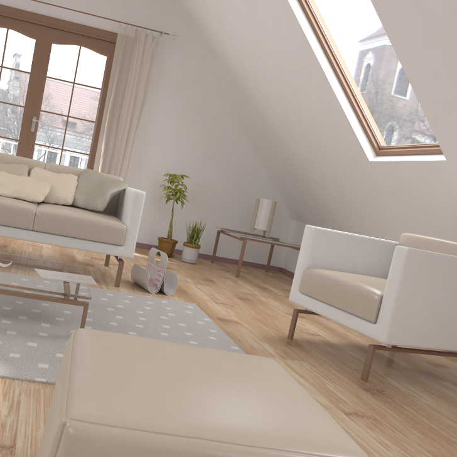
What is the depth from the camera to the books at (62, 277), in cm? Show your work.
Edge pixels: (36, 273), (95, 281)
Real size parallel to the image plane: about 27.5 cm
Apparent size = sqrt((95 - 36)^2 + (281 - 273)^2) = 60 px
Focal length: about 560 px
Distance from the camera = focal length * real size / apparent size = 560 * 27.5 / 60 = 256.7 cm
